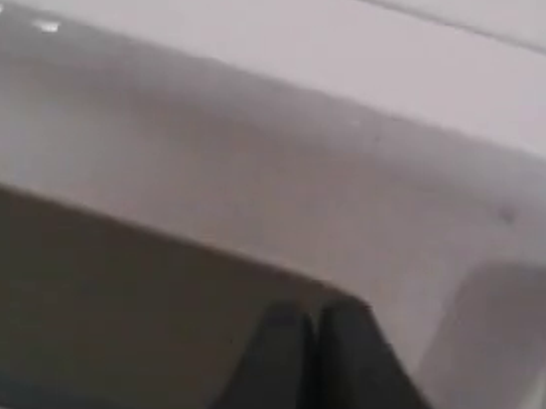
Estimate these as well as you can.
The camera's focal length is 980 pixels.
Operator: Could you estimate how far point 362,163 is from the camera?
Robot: I'd say 161 millimeters.
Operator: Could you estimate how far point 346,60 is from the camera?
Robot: I'd say 159 millimeters.
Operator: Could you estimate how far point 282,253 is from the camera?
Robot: I'd say 186 millimeters.
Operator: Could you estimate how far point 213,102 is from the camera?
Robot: I'd say 160 millimeters.
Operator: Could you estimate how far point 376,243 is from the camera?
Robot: I'd say 175 millimeters.
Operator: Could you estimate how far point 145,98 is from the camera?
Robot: I'd say 164 millimeters.
